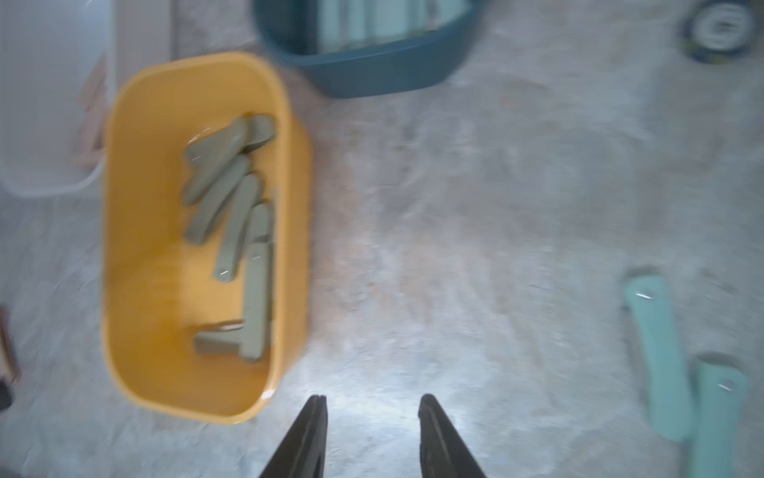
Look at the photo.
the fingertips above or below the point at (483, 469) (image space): above
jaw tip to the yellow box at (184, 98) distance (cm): 28.0
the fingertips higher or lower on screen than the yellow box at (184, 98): lower
